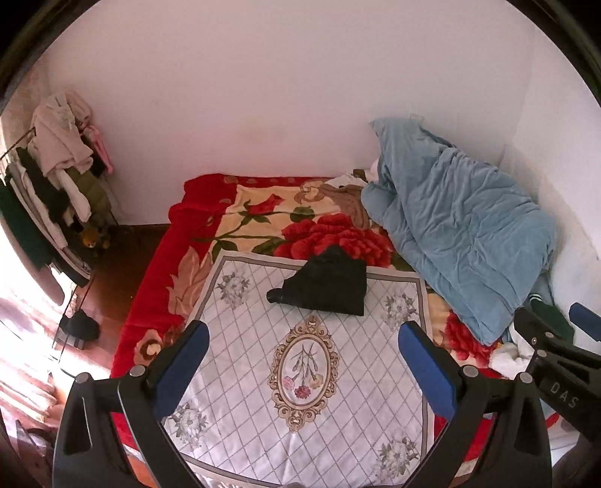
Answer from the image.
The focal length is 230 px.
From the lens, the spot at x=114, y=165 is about 1.139m away.
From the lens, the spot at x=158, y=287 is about 0.776m away.
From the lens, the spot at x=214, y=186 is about 1.178m away.
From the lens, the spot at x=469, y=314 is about 0.672m away.
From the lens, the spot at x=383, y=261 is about 0.877m away.
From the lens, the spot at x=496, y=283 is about 0.620m away.
